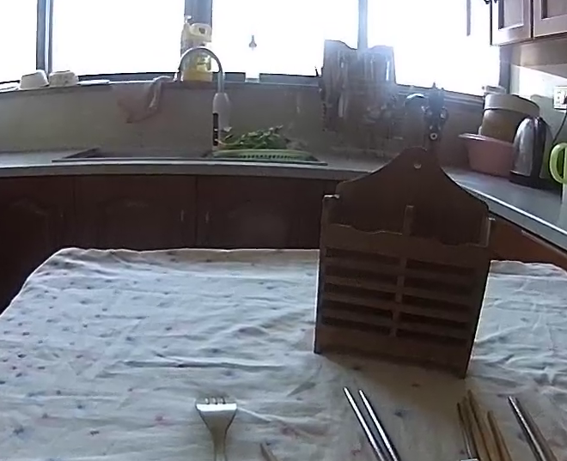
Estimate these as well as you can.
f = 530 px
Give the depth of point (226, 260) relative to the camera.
0.71 metres

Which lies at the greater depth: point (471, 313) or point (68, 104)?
Point (68, 104)

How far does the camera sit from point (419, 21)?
2.10 metres

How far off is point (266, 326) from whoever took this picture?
0.51 metres

